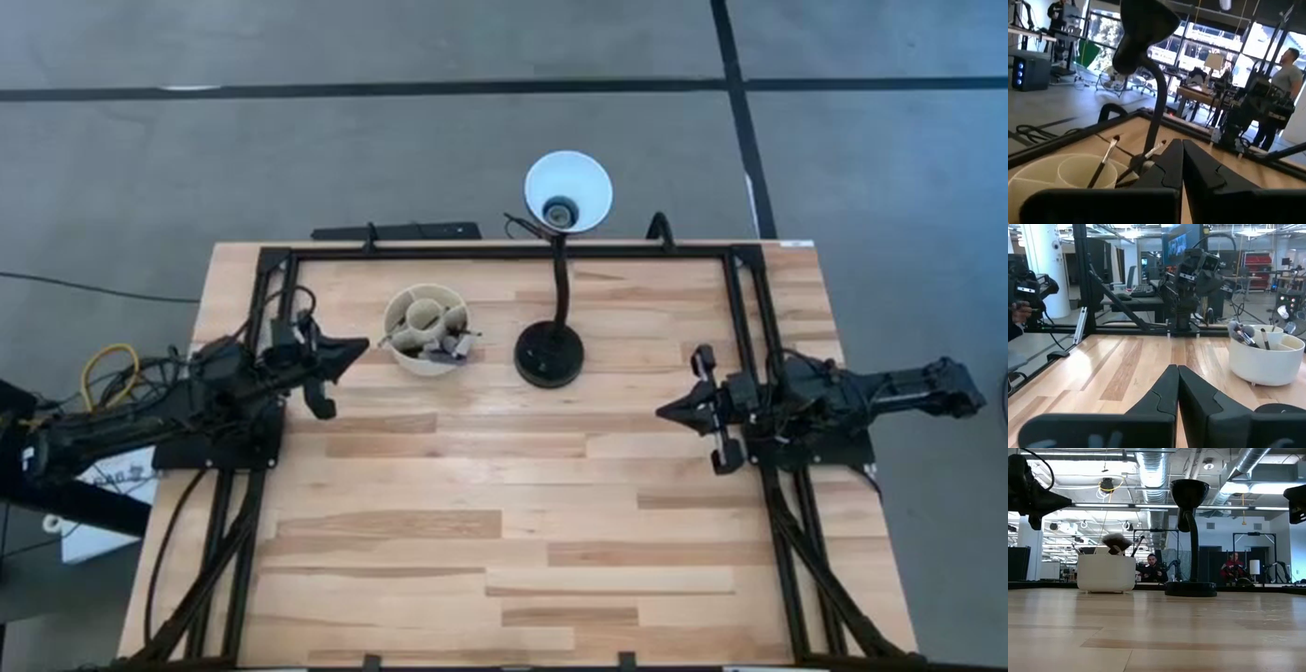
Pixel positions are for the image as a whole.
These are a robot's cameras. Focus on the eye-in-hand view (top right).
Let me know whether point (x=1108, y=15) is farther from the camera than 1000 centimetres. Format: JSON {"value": false}
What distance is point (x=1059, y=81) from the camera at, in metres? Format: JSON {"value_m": 4.18}
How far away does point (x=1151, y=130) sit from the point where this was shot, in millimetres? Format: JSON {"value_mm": 445}
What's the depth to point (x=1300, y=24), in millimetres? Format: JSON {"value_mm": 3726}
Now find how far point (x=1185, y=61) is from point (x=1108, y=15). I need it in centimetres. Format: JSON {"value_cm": 197}
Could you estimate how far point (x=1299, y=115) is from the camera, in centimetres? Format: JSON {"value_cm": 360}
